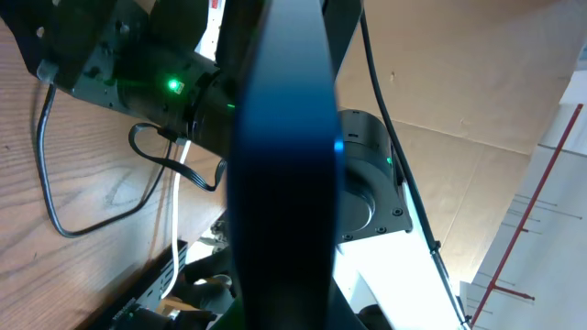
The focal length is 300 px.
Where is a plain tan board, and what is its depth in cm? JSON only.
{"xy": [502, 165], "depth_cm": 79.1}
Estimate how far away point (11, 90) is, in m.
0.22
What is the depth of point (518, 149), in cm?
77.3
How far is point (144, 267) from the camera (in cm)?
49.7
